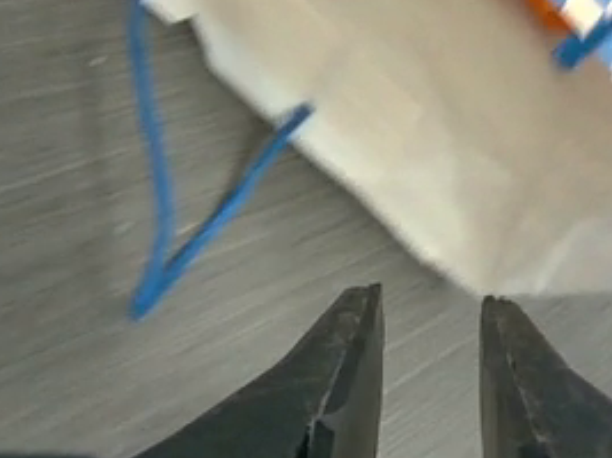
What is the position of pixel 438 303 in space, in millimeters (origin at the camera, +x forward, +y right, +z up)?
(373, 56, -31)

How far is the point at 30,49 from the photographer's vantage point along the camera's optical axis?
1.003ft

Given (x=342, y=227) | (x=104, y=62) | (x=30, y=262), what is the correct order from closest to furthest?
(x=30, y=262) → (x=104, y=62) → (x=342, y=227)

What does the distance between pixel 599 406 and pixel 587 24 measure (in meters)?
0.175

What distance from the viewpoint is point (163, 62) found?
1.079 ft

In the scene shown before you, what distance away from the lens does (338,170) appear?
0.353m

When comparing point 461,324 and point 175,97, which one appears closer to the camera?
point 175,97

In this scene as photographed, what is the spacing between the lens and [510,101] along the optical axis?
38.6cm

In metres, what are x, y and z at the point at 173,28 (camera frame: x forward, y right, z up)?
(0.333, -0.047, 0.073)

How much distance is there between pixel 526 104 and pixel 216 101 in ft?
0.452

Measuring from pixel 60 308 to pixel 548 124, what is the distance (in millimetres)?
216

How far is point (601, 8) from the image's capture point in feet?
0.805

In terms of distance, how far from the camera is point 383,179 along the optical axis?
36.3 centimetres

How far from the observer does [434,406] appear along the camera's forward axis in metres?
0.363

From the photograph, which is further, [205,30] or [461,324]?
[461,324]

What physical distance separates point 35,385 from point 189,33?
13.4 centimetres

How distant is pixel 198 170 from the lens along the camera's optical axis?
328 millimetres

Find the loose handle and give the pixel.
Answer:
(163, 193)
